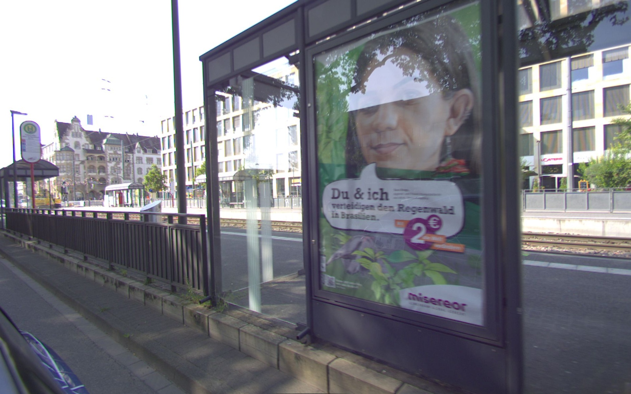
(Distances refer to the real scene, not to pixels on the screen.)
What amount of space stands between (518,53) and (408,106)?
0.62 metres

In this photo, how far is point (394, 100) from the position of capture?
208 cm

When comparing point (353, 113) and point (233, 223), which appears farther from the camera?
point (233, 223)

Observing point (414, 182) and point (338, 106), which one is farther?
point (338, 106)

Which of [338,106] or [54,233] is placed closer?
[338,106]

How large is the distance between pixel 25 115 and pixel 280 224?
11400 millimetres

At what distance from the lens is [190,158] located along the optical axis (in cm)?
6801

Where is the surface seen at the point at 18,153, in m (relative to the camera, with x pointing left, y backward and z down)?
(9.45, -10.62, -1.33)

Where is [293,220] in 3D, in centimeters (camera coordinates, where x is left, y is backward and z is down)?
(92, -1745, 128)

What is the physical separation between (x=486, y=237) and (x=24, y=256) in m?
13.2

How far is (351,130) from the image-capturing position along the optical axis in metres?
2.23

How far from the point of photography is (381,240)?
6.66 metres

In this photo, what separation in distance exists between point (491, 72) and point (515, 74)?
0.42ft

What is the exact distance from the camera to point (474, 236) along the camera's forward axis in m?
10.6

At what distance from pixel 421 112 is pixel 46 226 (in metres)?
9.88

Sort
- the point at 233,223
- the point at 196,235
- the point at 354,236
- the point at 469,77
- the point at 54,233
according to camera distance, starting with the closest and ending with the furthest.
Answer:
1. the point at 469,77
2. the point at 54,233
3. the point at 196,235
4. the point at 354,236
5. the point at 233,223

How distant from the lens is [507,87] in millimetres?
1613

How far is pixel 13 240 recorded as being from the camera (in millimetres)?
10779

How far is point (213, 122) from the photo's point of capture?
340 centimetres

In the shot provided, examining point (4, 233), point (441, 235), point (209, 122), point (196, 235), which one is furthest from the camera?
point (4, 233)

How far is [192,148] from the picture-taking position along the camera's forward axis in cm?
6651

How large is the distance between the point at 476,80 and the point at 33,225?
11966mm

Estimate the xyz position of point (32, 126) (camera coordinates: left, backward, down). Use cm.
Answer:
(930, -1096, -224)
